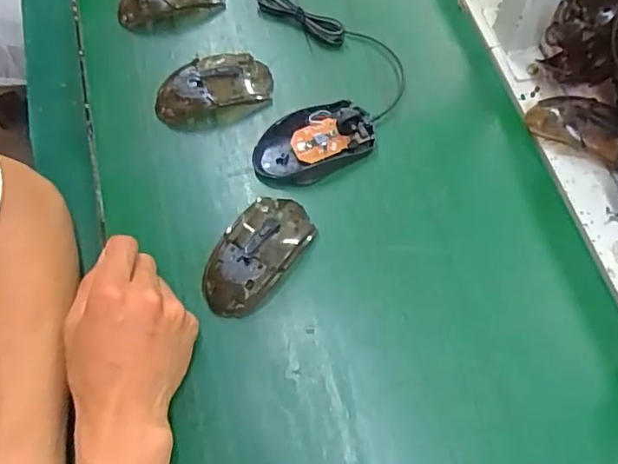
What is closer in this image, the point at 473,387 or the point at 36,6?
the point at 473,387

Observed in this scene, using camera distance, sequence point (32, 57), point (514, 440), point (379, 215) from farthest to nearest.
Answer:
1. point (32, 57)
2. point (379, 215)
3. point (514, 440)

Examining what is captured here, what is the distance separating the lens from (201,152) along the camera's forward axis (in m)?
0.503

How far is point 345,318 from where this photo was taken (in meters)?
0.429

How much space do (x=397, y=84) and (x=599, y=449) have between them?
0.359 metres

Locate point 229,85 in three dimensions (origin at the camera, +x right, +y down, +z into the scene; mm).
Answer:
(-74, -138, 506)

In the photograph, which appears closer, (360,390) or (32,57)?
(360,390)

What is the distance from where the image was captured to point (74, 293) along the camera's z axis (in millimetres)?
402

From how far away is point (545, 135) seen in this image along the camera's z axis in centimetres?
48.9

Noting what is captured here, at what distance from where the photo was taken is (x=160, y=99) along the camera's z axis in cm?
51.9

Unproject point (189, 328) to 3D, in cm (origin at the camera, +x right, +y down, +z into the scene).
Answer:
(-8.6, 7.1, 39.5)

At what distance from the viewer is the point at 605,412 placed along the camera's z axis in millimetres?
394

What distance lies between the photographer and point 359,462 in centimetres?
38.7

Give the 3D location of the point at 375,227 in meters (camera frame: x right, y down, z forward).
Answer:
(0.058, -0.004, 0.458)

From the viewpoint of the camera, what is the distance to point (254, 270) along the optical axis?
421 millimetres

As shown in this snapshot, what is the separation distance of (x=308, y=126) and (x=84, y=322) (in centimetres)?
25.6

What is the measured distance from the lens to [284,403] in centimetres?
40.4

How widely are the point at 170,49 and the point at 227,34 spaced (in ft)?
0.199

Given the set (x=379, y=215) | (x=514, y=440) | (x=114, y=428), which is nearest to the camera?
(x=114, y=428)

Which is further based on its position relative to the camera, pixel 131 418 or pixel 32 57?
pixel 32 57

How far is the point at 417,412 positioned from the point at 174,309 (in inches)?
7.79

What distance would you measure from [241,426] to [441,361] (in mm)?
161

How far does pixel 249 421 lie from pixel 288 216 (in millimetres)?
166
